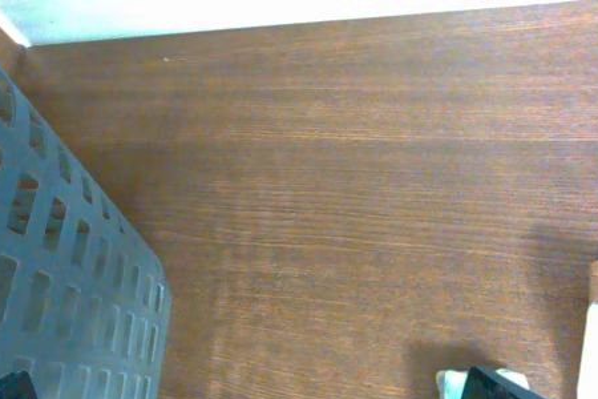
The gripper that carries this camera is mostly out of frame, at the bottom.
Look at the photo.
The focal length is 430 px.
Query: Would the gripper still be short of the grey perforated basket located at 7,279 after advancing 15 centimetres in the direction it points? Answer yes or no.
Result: no
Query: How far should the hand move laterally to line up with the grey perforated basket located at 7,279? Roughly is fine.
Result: 9 centimetres to the left
